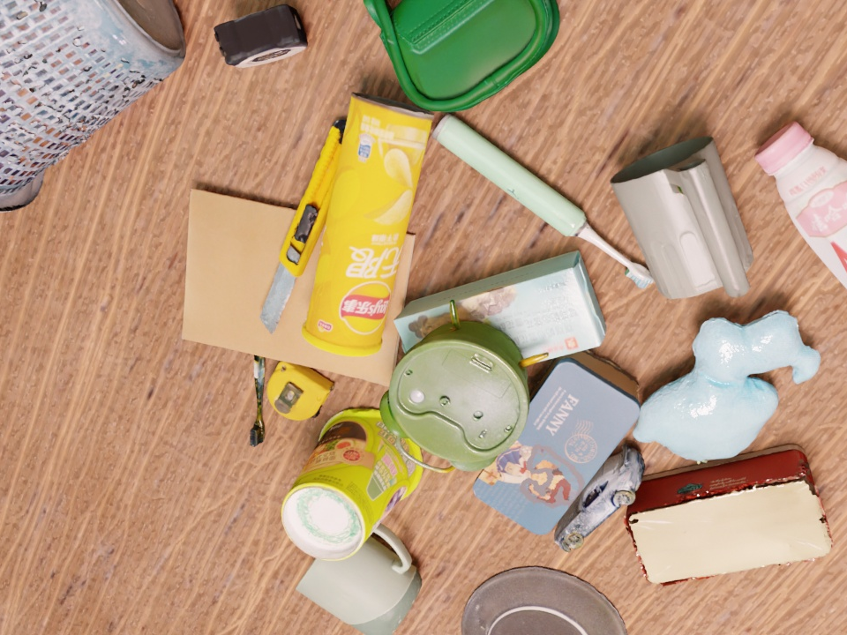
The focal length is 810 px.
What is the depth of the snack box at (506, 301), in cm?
71.1
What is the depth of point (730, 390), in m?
0.669
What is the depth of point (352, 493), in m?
0.707
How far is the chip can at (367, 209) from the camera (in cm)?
68.6
